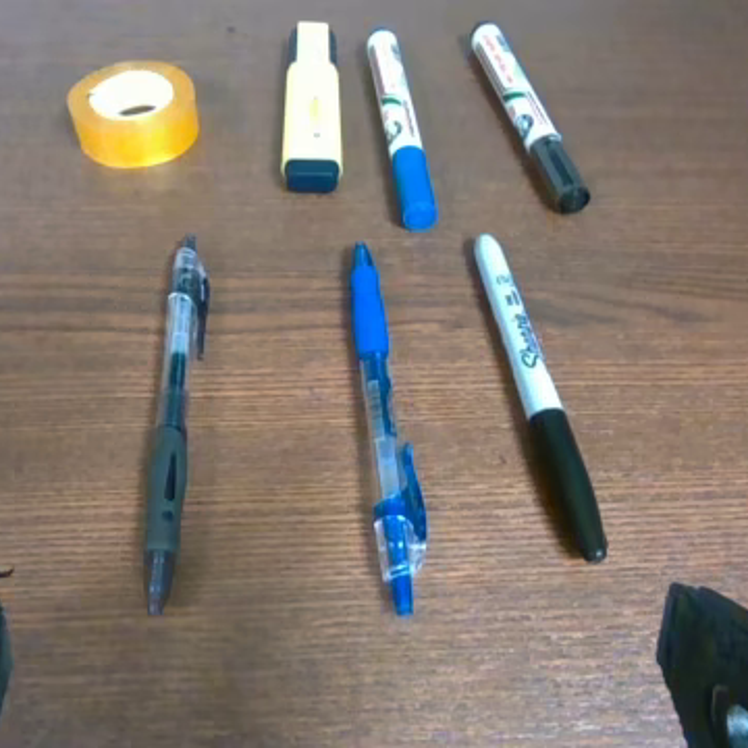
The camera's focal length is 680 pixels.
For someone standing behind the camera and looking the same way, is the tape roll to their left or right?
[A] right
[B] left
[B]
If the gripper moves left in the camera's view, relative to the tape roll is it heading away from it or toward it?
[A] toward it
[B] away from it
[A]
